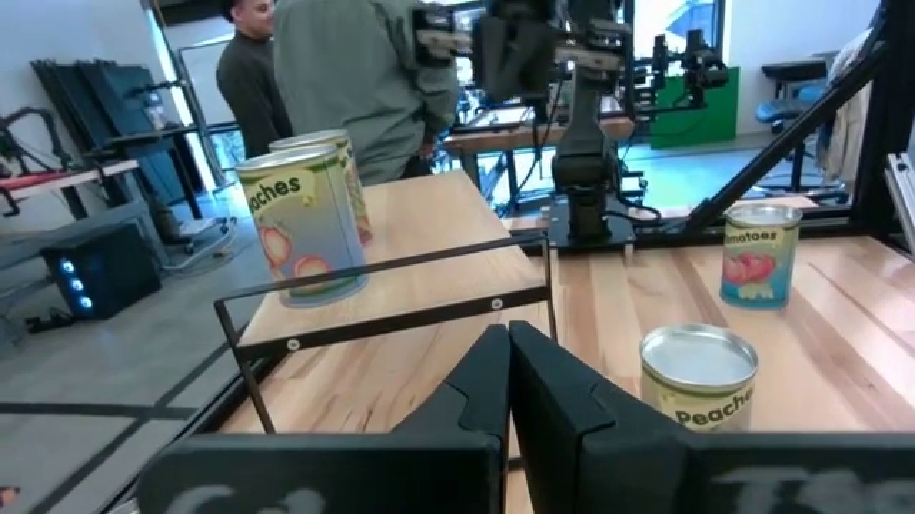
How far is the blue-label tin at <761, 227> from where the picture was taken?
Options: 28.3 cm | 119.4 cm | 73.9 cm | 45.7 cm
45.7 cm
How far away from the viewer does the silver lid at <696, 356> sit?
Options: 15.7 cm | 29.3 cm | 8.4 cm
29.3 cm
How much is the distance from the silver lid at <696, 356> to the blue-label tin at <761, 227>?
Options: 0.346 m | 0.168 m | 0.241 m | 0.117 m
0.241 m
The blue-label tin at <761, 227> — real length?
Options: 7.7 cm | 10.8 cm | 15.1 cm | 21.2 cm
10.8 cm
